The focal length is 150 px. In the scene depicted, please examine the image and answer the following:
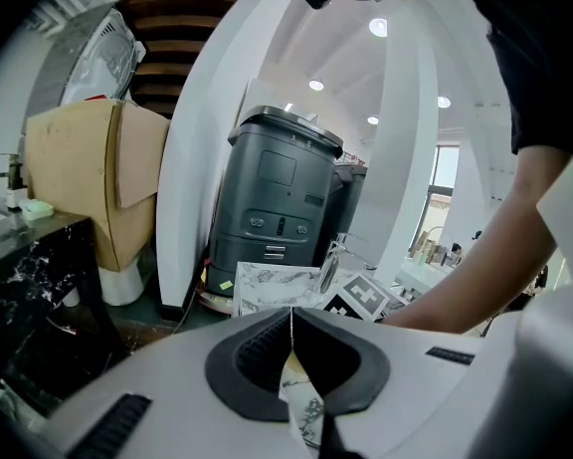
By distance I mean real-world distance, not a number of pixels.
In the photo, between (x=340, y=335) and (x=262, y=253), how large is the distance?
0.653 meters

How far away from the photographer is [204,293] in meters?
0.702

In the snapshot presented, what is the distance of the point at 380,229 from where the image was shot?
57.3 centimetres

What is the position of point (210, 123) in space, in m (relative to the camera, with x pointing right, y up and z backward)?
(-0.351, 0.488, -0.574)

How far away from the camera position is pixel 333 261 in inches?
14.31

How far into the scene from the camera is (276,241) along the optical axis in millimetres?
709

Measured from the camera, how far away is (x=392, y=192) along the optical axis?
0.536 meters

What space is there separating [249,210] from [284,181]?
0.648 ft

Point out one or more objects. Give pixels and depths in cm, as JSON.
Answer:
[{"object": "dark grey bin", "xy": [277, 196], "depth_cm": 65.5}]

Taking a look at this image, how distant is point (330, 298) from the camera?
18.4 cm

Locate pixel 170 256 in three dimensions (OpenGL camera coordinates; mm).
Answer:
(-458, -103, -507)

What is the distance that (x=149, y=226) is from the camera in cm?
43.9

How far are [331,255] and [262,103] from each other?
179.9 centimetres

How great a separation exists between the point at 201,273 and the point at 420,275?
53.49 inches

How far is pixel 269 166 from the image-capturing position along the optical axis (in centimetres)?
60.8

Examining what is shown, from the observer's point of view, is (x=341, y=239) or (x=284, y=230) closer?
(x=341, y=239)

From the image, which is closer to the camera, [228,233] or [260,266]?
[260,266]

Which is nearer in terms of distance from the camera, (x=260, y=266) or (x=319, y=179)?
(x=260, y=266)
